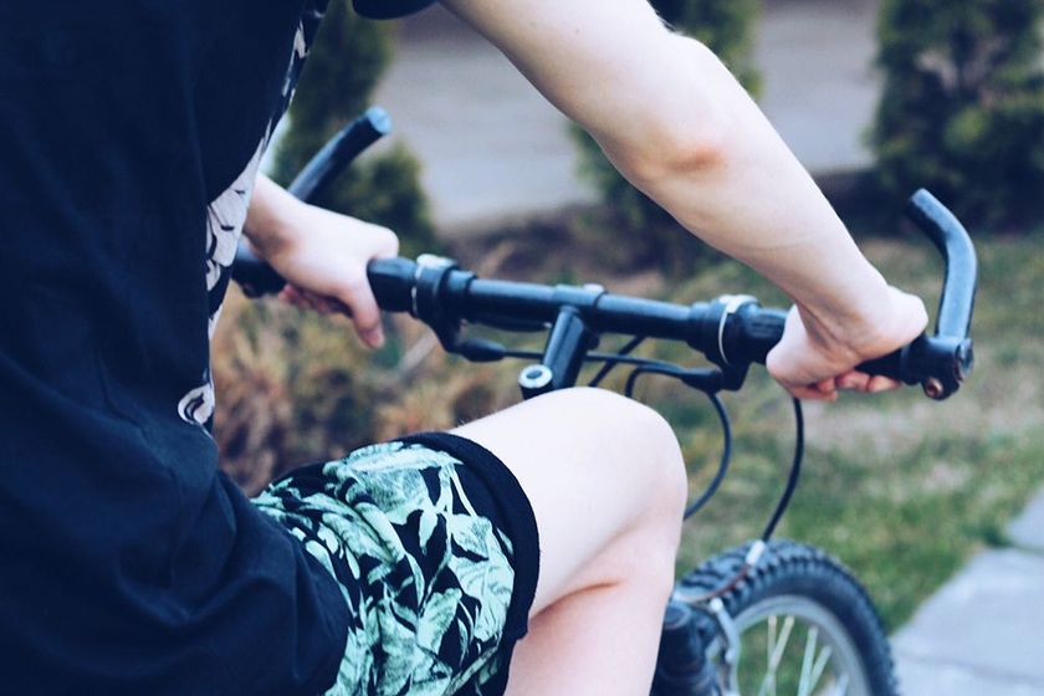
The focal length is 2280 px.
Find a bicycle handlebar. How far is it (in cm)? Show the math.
Position in the image: (612, 312)
Edges: (239, 250), (966, 337)
Apparent size = sqrt((966 - 239)^2 + (337 - 250)^2) = 732 px
Actual size: about 54.0 cm
Depth = focal length * actual size / apparent size = 2280 * 54.0 / 732 = 168.2 cm
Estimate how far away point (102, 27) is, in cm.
124.8
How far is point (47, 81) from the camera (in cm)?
124.3
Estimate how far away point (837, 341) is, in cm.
154.2
